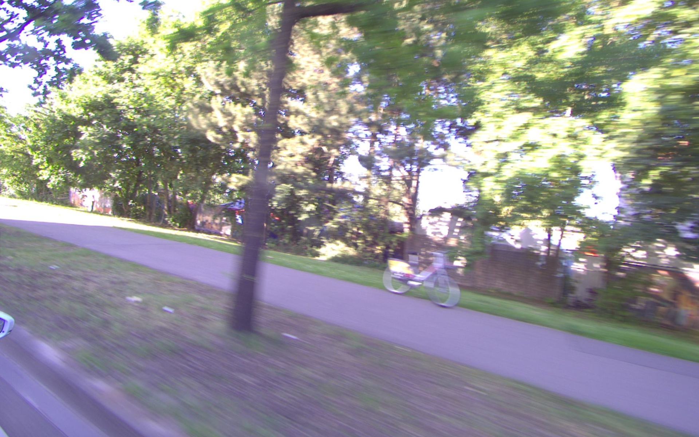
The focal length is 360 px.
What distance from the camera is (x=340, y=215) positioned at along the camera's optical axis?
55.6ft

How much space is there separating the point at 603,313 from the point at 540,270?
7.55ft

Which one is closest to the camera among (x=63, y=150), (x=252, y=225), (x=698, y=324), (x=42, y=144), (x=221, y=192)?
(x=252, y=225)

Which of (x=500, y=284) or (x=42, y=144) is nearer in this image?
(x=500, y=284)

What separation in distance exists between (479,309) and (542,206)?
4.77 metres

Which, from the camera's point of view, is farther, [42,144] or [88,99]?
[42,144]

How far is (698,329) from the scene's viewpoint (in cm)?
1102

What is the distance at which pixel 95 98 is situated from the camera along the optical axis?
1968 centimetres

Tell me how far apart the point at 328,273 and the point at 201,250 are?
4014 millimetres

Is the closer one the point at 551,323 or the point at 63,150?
the point at 551,323

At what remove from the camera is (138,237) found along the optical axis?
1180 cm

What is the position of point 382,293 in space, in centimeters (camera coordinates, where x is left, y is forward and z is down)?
(-64, 746, 130)

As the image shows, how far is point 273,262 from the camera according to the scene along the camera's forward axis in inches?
387

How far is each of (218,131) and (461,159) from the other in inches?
420

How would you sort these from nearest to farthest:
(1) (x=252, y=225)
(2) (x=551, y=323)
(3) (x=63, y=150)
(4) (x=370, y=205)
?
1. (1) (x=252, y=225)
2. (2) (x=551, y=323)
3. (4) (x=370, y=205)
4. (3) (x=63, y=150)

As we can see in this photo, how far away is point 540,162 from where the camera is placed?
9872 millimetres

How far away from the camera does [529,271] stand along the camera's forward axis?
13.4m

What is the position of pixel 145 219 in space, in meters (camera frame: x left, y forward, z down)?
(16.03, 27.95, -0.67)

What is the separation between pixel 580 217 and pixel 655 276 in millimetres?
3825

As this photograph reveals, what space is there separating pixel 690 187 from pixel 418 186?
9.80 m

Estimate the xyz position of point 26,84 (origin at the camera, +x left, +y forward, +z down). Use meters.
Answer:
(10.70, 11.85, -4.55)

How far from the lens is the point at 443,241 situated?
49.6 feet

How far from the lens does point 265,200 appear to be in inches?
148
